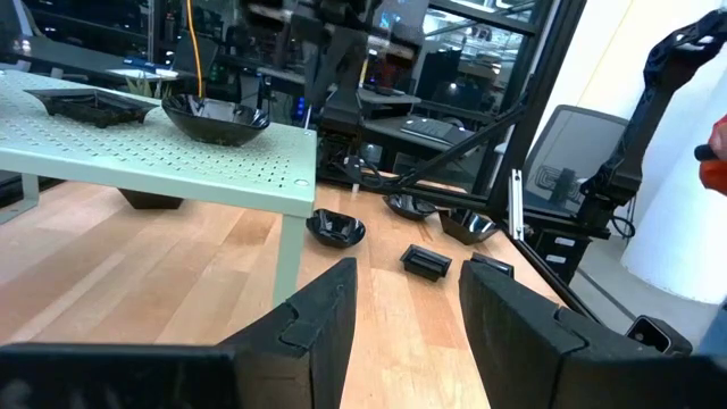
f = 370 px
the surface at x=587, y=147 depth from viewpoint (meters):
1.11
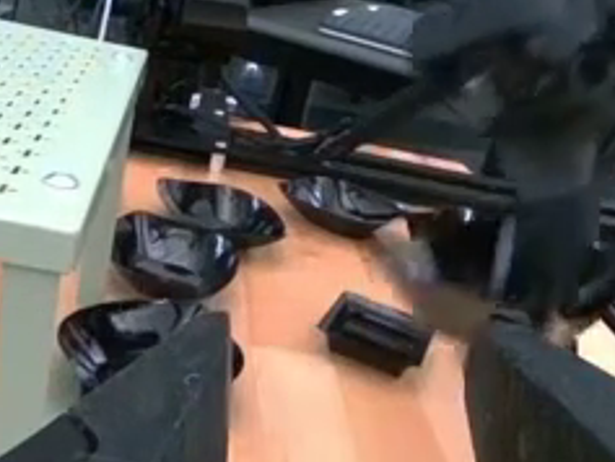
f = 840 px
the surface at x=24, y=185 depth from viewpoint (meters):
0.23
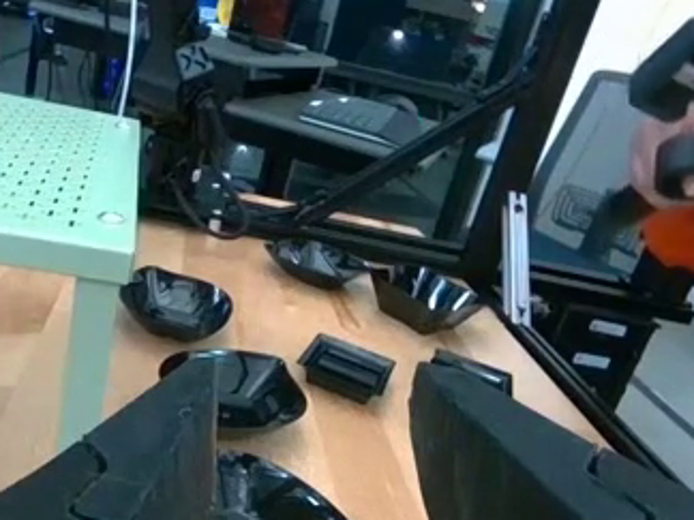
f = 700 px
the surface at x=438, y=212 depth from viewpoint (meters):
0.87
